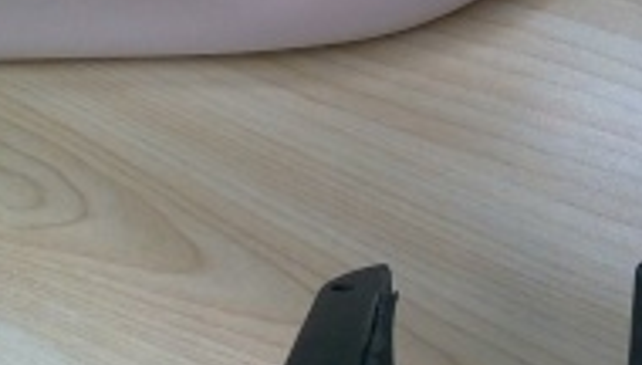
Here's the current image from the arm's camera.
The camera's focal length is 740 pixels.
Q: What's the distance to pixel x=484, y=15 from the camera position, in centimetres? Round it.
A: The distance between the lens and pixel x=484, y=15 is 21 centimetres.
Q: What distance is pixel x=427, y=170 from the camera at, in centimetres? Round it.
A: Pixel x=427, y=170 lies at roughly 20 centimetres from the camera.
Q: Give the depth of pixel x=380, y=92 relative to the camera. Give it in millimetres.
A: Pixel x=380, y=92 appears at a camera distance of 213 millimetres.
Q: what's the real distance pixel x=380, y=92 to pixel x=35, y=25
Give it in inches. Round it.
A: As the crow flies, pixel x=380, y=92 to pixel x=35, y=25 is 4 inches.
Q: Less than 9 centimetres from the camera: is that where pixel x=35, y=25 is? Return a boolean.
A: false
